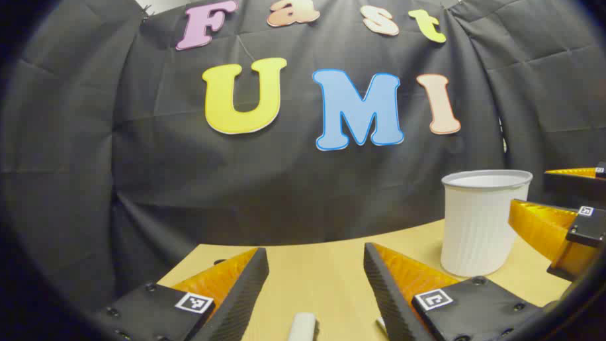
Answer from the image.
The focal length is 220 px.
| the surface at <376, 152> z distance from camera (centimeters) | 59.1 |
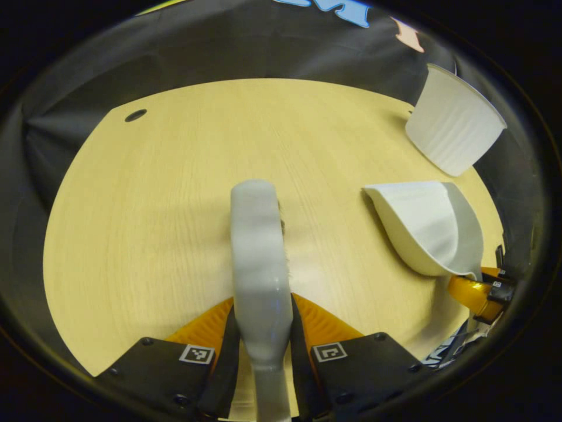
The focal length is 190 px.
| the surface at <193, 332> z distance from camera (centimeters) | 8.1 |
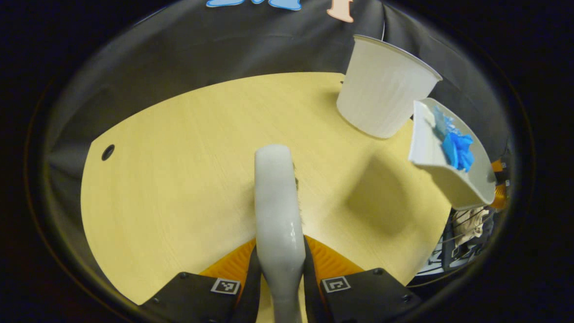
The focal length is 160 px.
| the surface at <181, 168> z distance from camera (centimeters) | 23.6 |
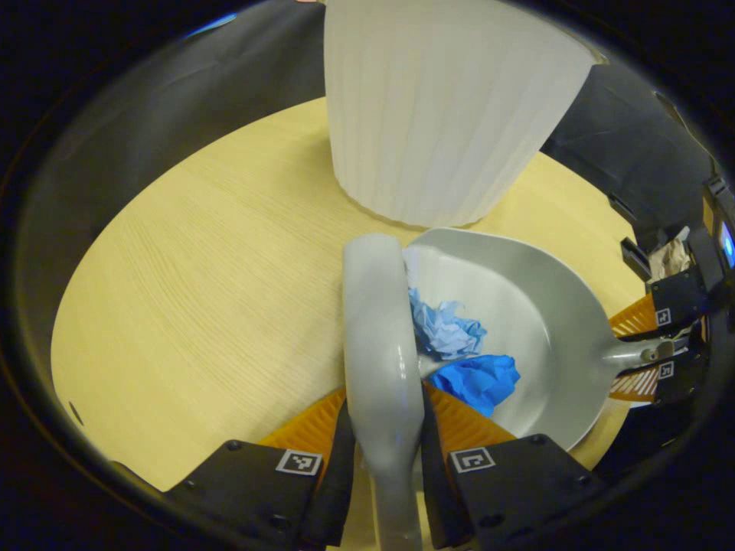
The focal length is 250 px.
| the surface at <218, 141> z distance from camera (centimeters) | 27.5 |
